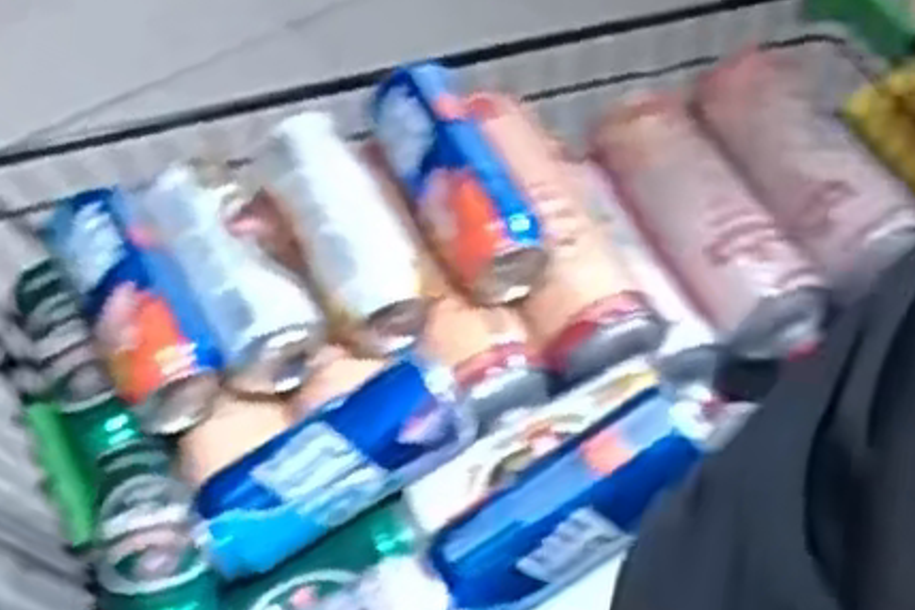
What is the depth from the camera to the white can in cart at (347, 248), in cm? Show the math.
Opposite edges: (287, 116), (401, 345)
Physical size parallel to the image plane ≈ 16.5 cm
Size in the image = √((401 - 287)² + (345 - 116)²) = 256 px
Focal length ≈ 1370 px
Distance from the camera = focal length · physical size / size in the image = 1370 · 16.5 / 256 = 88.3 cm
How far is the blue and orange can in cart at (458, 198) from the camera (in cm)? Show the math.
Opposite edges: (387, 76), (527, 296)
Physical size parallel to the image plane ≈ 16.8 cm
Size in the image = √((527 - 387)² + (296 - 76)²) = 261 px
Distance from the camera = focal length · physical size / size in the image = 1370 · 16.8 / 261 = 88.2 cm
